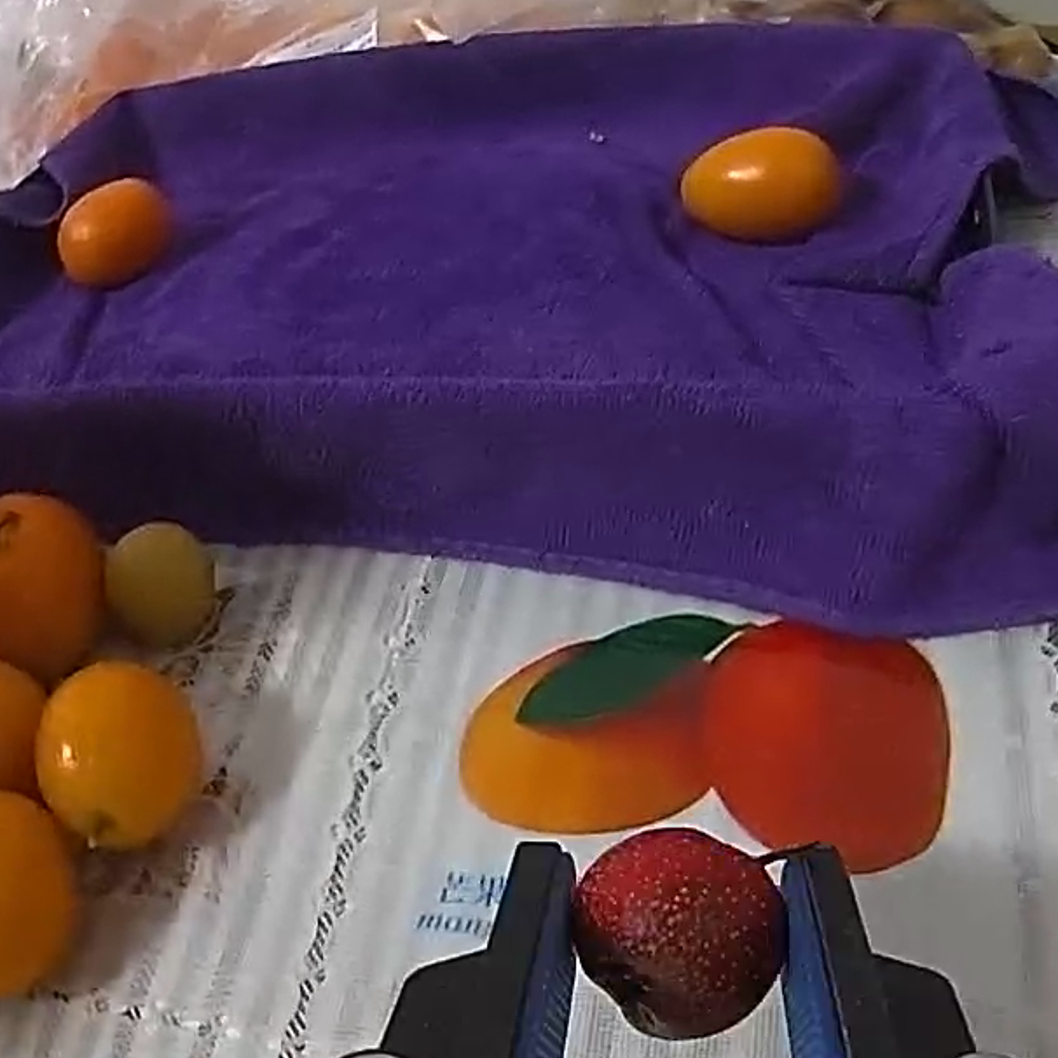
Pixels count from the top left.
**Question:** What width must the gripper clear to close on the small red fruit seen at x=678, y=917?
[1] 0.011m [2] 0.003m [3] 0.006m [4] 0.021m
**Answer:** 4

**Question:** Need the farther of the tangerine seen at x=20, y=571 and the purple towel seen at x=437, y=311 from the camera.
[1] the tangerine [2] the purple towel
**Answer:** 2

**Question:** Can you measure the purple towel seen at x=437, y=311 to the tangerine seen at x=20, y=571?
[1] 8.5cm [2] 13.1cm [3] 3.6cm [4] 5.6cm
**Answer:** 2

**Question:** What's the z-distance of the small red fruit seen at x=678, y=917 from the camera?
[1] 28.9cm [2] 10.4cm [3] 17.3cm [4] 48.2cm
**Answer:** 2

